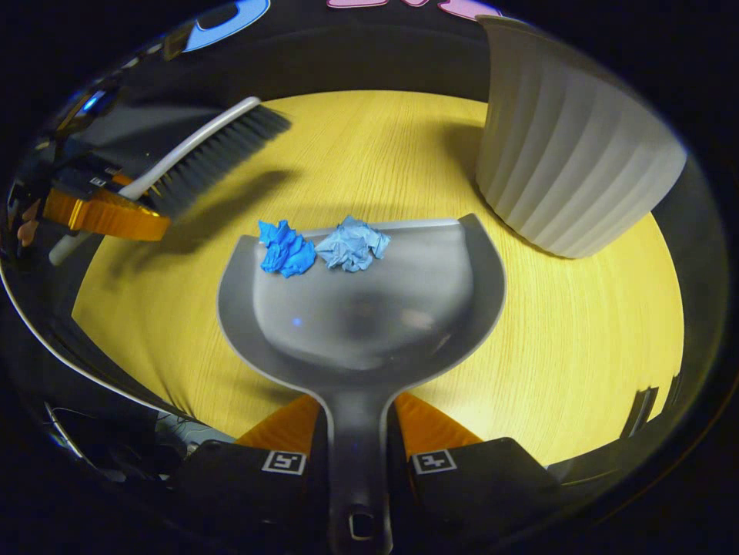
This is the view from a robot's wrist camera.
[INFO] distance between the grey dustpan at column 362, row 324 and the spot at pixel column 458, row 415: 10 centimeters
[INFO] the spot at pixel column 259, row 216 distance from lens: 22 centimeters
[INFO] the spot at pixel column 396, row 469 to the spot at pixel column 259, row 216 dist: 24 centimeters
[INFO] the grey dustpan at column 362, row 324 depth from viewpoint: 16 centimeters
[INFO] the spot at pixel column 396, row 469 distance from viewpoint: 6 centimeters
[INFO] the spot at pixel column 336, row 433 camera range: 9 centimeters
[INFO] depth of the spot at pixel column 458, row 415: 13 centimeters
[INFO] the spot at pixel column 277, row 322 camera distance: 16 centimeters
